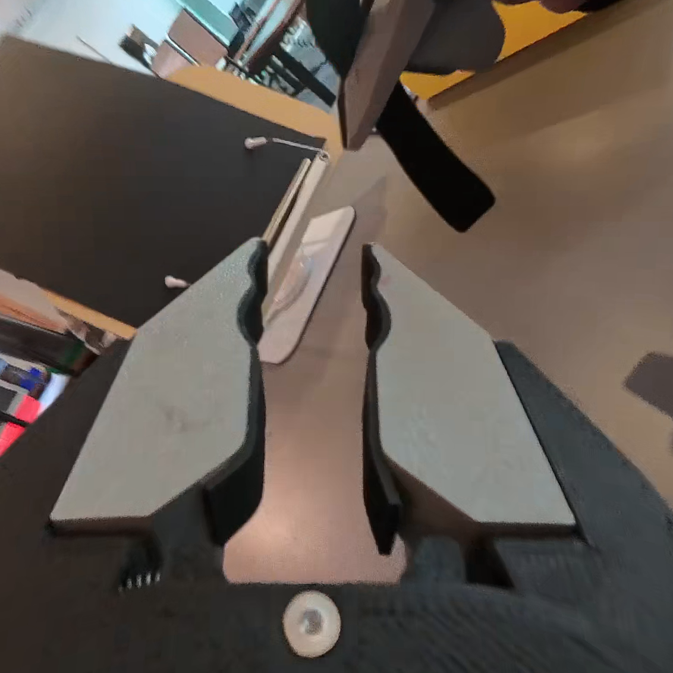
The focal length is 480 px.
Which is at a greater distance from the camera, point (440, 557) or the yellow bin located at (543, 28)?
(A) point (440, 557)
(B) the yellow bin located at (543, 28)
B
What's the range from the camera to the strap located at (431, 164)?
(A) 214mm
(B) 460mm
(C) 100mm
A
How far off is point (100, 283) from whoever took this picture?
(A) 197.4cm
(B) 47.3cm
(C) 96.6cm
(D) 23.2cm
B
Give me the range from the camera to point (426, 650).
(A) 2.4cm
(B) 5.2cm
B
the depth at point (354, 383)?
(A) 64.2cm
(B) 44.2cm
B
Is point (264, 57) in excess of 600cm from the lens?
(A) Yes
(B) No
B
